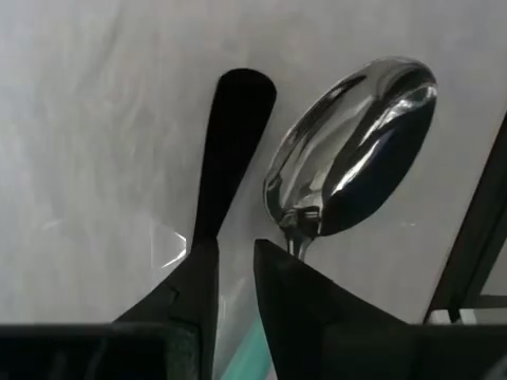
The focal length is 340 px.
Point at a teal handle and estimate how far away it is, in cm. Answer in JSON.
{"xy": [237, 354], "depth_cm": 13.5}
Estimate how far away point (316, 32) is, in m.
0.086
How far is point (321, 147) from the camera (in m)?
0.091
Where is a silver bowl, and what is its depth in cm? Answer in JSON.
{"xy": [353, 143], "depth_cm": 8.9}
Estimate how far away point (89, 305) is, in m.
0.118
